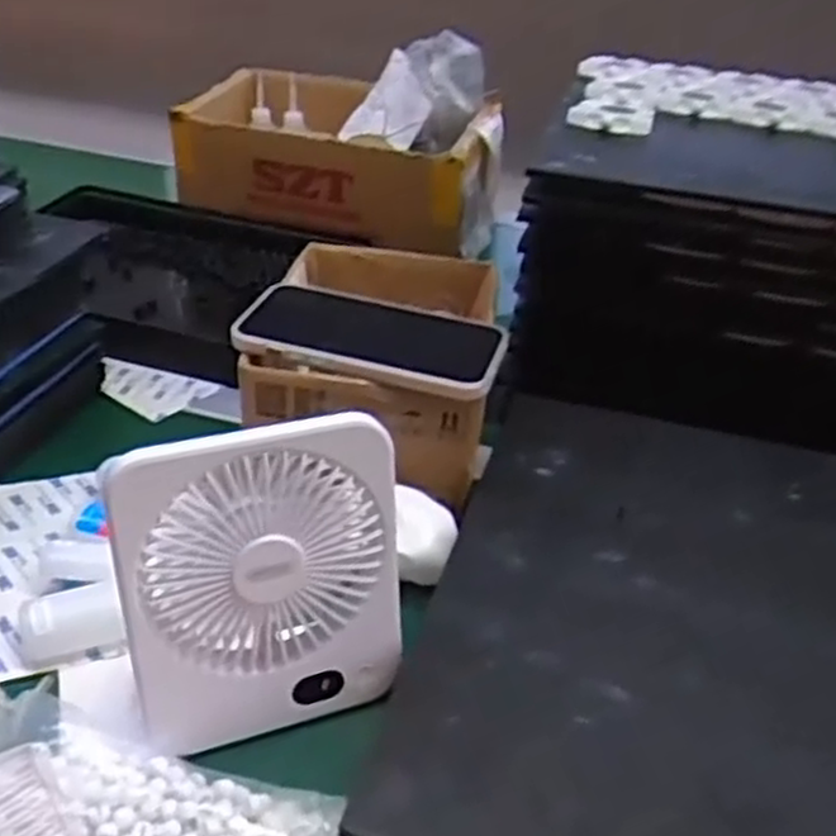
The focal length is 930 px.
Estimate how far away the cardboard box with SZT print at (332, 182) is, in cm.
92.9
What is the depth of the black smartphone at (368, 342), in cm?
59.4
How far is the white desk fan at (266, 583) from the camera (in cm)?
44.2
